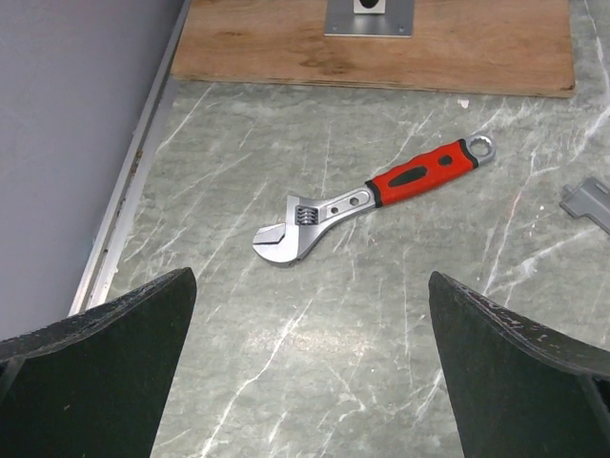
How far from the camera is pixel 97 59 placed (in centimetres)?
43.8

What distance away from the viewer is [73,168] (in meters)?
0.428

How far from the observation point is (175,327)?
135 millimetres

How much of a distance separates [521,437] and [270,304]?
31.8 centimetres

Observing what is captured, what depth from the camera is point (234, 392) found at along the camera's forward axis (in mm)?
362

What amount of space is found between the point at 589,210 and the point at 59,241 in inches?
20.21

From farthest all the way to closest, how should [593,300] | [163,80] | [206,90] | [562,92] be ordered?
[163,80] > [206,90] > [562,92] > [593,300]

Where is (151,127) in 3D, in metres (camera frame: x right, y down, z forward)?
(-0.181, -0.119, 0.494)

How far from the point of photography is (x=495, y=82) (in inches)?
16.56

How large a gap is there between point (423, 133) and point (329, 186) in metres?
0.114

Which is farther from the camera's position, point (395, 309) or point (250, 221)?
point (250, 221)

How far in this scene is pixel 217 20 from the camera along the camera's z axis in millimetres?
497

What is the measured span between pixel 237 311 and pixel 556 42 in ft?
1.425

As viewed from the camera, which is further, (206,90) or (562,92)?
(206,90)

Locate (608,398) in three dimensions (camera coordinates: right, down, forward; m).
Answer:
(0.041, 0.023, 0.052)

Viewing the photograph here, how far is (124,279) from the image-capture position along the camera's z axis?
41.4 cm

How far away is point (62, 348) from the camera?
3.15 inches
